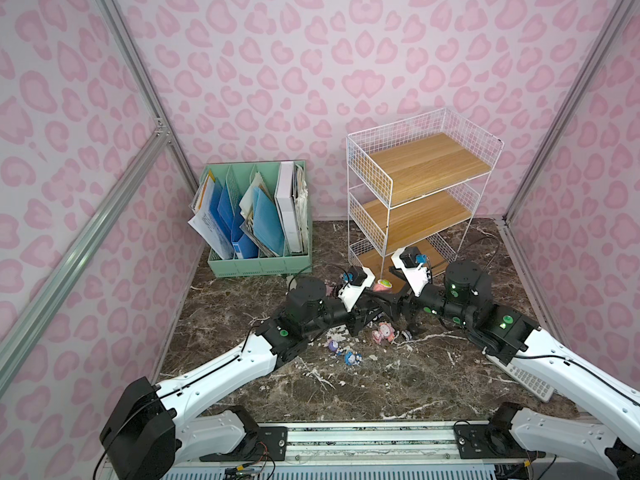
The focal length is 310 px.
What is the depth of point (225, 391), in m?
0.488
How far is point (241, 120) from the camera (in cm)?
96.5
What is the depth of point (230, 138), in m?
1.004
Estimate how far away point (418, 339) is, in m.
0.921
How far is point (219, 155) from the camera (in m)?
1.056
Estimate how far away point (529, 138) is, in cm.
101.6
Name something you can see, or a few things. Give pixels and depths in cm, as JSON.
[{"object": "blue Doraemon figurine", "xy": [351, 358], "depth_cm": 86.0}, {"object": "papers and folders", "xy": [263, 224], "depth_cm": 95.7}, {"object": "aluminium frame profile", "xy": [82, 253], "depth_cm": 63.1}, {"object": "mint green file organizer", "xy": [268, 265], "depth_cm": 103.1}, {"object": "aluminium base rail", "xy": [267, 442], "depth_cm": 74.9}]
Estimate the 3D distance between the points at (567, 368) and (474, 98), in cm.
77.5
